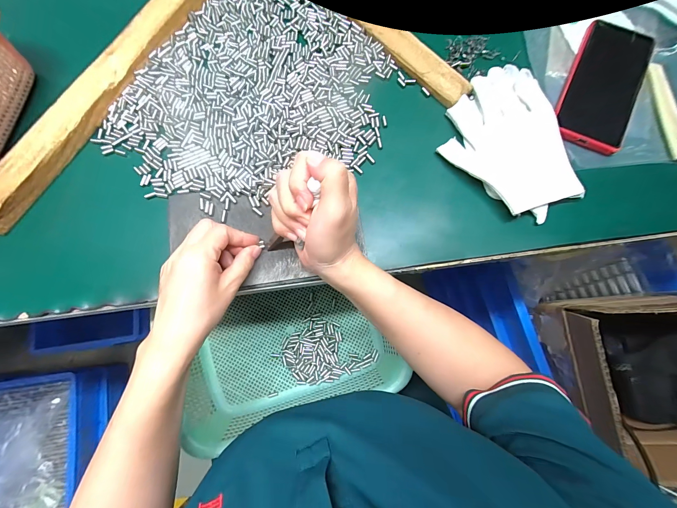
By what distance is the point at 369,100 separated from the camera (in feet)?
1.145

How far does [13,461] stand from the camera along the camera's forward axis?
75.3 centimetres

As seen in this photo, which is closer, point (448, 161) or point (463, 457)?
point (463, 457)

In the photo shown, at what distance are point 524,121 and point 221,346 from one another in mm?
483

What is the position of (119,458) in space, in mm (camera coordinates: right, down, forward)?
(-177, 165, 234)

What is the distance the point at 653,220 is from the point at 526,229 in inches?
5.28

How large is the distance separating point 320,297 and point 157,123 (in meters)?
0.307

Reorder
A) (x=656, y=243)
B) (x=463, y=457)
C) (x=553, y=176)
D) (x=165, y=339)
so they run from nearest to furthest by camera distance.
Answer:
(x=463, y=457), (x=165, y=339), (x=553, y=176), (x=656, y=243)

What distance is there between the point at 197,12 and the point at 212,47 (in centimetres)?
5.6

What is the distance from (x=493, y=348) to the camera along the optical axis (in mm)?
277

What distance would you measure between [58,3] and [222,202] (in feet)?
1.604

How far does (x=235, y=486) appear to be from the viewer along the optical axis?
19.6 centimetres

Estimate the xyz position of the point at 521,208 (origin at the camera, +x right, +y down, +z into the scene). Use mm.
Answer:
(187, -46, 298)

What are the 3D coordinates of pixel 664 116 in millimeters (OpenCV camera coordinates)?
(369, -156, 329)

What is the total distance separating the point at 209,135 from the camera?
342 mm

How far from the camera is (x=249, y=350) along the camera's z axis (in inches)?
16.91

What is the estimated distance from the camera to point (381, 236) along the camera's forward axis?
12.31 inches

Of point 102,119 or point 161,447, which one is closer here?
point 161,447

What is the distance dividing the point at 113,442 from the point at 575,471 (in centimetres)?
33.3

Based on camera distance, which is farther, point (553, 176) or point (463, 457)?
point (553, 176)

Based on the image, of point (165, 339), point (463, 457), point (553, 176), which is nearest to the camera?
point (463, 457)

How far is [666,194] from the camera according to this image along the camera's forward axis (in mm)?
314

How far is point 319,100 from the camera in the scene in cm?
34.2
